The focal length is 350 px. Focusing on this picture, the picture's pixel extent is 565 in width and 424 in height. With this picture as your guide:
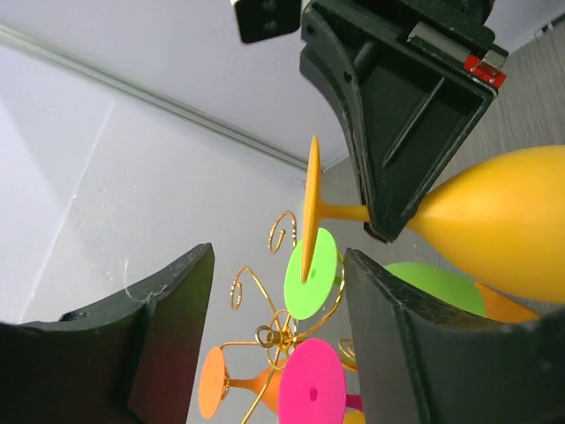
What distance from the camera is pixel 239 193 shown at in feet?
3.087

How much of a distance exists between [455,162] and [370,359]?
59.3 centimetres

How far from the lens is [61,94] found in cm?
77.4

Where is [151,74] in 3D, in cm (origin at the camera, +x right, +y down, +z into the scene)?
(-31.0, -32.7, 81.0)

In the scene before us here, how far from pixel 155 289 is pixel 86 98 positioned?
874 mm

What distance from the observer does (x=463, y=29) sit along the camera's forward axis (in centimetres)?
15.5

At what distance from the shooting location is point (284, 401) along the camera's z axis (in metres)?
0.256

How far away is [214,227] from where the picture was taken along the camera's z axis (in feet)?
2.874

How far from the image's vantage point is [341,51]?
16.4 centimetres

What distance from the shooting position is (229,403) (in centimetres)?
76.8

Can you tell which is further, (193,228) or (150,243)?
(193,228)

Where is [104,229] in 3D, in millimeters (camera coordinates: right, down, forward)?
(-386, 34, 744)

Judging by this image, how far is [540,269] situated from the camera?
146 millimetres

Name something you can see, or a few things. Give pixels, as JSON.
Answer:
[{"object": "glass", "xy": [503, 221]}]

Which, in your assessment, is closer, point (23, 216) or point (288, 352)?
point (288, 352)

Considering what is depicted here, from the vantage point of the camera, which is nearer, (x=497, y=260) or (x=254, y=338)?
(x=497, y=260)

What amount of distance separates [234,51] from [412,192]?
66.7cm

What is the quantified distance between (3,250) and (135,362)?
0.759 meters
